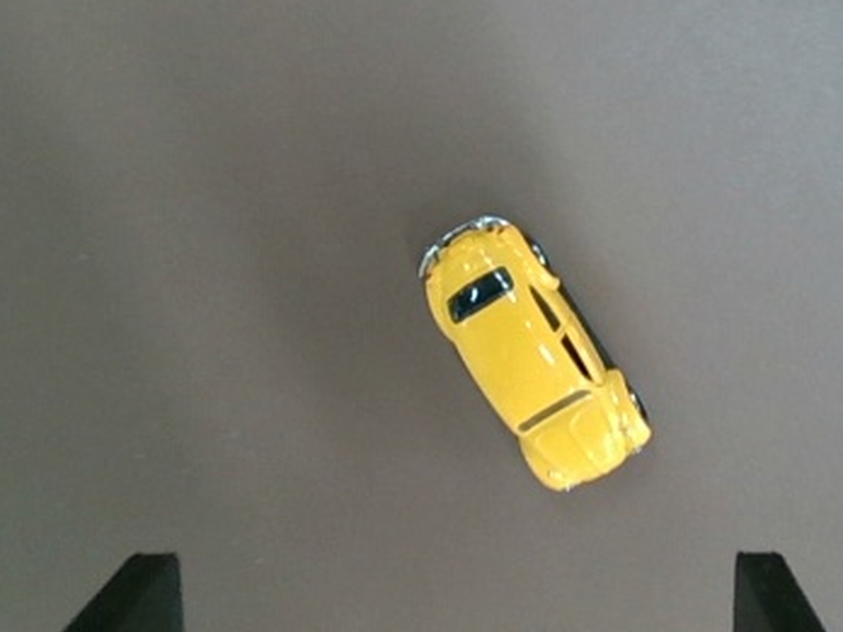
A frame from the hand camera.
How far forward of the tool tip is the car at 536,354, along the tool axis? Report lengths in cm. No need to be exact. 17
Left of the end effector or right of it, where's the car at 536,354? right
